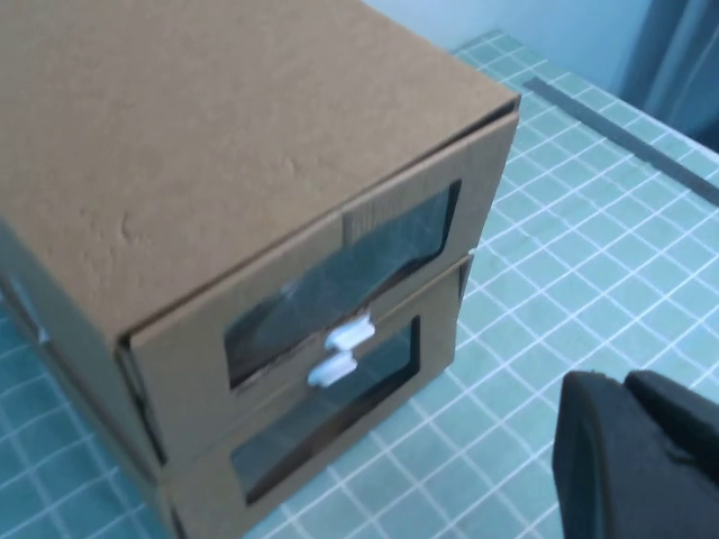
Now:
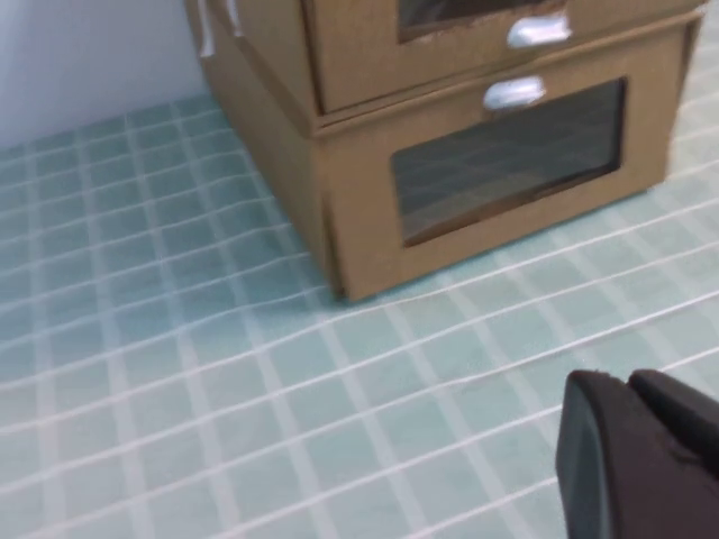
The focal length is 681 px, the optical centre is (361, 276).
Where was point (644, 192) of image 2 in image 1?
[440, 374]
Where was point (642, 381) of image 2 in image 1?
on the gripper
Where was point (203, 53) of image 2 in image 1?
out of view
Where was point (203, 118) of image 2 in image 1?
out of view
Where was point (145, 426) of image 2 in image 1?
out of view
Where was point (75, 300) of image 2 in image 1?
out of view
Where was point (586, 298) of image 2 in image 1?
[412, 506]
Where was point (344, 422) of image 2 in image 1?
out of view
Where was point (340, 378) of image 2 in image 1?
out of view
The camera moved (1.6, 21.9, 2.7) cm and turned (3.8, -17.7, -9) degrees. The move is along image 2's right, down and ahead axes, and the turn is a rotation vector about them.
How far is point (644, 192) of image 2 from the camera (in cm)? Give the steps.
In image 1: (440, 374)
Lens distortion: small
Without the rotation = (440, 374) rotated by (-3.8, 17.7, 9) degrees = (648, 461)
Shift in y = 461 − 192 = 269 px
Pixels from centre = 461 − 276 = 185 px
Depth = (focal length × move down − pixels from centre × move ahead) / shift = (681 × 21.9 − 185 × 2.7) / 269 = (14913.9 − 499.5) / 269 = 14414.4 / 269 = 53.6 cm
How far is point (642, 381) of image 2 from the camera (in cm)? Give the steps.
In image 1: it moves with the camera, so can't triangulate
Depth by eye ≈ 11.1 cm
